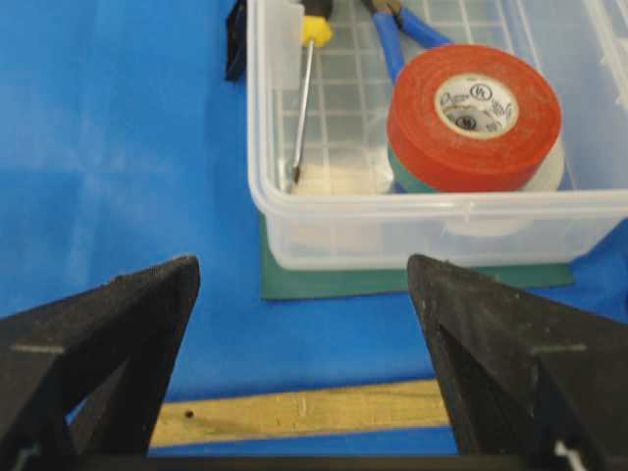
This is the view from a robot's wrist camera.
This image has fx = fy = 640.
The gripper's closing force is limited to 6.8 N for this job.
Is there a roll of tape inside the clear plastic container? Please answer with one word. Yes
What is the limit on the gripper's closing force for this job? The gripper's closing force is limited to 6.8 N.
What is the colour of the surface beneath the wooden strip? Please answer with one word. Blue
What is the depth value of the spot @ (392,279), in centimetres? Roughly is fine. 33 cm
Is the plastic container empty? No, it holds several items.
